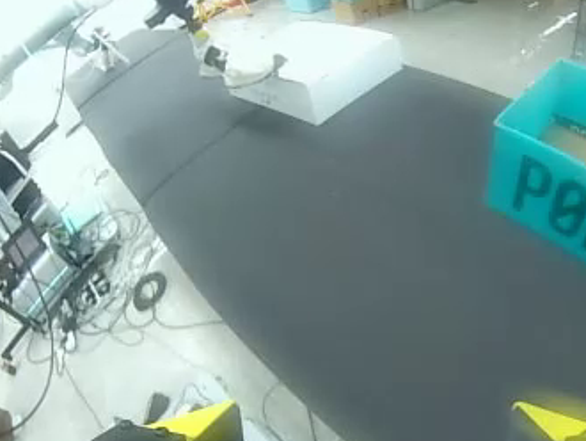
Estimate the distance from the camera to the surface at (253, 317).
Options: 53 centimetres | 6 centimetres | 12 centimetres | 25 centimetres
53 centimetres
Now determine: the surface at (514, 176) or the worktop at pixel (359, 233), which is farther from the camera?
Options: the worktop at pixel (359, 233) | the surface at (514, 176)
the worktop at pixel (359, 233)
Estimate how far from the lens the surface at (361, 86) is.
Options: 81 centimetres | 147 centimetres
81 centimetres
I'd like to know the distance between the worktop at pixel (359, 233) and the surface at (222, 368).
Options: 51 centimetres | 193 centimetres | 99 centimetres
99 centimetres
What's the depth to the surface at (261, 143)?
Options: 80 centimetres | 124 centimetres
80 centimetres
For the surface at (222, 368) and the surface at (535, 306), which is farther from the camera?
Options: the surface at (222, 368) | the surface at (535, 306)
the surface at (222, 368)
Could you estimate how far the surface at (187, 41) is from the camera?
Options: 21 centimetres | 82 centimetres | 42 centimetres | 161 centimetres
161 centimetres
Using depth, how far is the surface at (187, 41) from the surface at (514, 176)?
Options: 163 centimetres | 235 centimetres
163 centimetres
